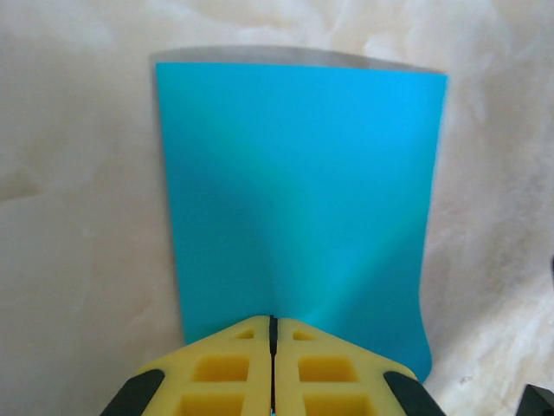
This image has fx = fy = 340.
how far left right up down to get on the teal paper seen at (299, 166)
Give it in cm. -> 0.7 cm to the right, then 4.2 cm up
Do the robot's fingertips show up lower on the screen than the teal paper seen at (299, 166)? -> yes
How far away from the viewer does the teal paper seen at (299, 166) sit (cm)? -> 9.3 cm
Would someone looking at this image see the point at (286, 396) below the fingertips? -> yes
